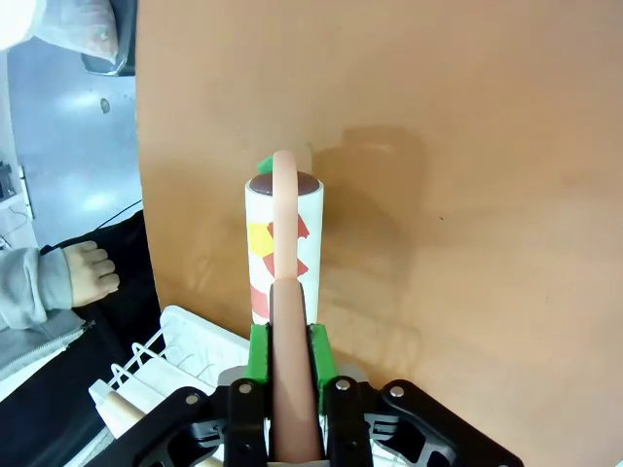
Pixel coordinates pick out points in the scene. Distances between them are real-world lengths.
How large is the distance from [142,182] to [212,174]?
0.327 ft

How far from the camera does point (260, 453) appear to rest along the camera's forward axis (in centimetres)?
7.4

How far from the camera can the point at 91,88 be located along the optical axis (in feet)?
4.323

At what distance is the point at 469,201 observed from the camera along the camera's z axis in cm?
20.4

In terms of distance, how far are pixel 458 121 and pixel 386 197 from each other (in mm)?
69

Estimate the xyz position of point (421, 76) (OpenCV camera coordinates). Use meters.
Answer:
(0.062, -0.092, 0.178)

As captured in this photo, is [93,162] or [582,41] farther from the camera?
[93,162]

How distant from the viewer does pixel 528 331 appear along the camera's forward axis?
0.747 feet

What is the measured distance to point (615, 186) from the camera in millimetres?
153

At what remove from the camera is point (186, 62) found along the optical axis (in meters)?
0.235

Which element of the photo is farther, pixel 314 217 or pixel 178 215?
pixel 178 215

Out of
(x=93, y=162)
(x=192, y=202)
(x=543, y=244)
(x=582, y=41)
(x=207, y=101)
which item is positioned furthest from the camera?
(x=93, y=162)

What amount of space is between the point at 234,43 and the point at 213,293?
0.248 meters

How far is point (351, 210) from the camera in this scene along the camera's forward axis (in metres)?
0.243

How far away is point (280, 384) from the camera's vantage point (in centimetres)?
10.9

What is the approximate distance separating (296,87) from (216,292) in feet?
0.751

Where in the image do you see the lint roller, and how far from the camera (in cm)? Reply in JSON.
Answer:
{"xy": [259, 209], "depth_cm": 17.9}

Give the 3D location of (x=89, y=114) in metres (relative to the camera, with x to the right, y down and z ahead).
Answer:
(-1.085, -0.608, 1.398)
